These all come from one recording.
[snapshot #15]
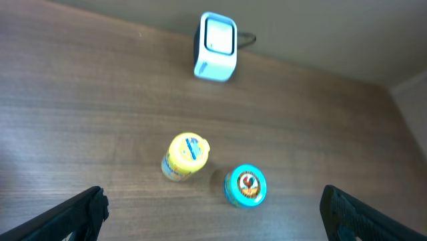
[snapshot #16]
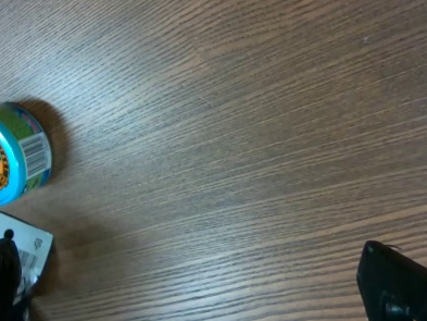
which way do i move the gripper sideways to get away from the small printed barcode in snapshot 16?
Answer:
right
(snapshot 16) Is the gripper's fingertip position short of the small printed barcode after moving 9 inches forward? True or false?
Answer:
false
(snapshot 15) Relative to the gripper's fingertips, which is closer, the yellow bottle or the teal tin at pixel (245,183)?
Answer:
the yellow bottle
